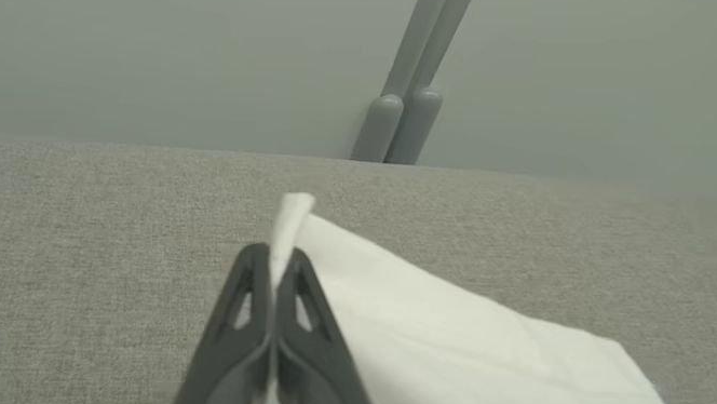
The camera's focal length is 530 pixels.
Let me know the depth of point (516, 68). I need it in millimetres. The depth is 647 mm.
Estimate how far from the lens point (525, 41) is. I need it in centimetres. Estimated at 62.4 cm.
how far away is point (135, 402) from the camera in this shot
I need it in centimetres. That's 15.1 cm.
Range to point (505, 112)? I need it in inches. Depth: 27.2 in.
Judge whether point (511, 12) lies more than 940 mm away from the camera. No.
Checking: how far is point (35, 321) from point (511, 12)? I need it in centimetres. I'd say 55.7 cm.
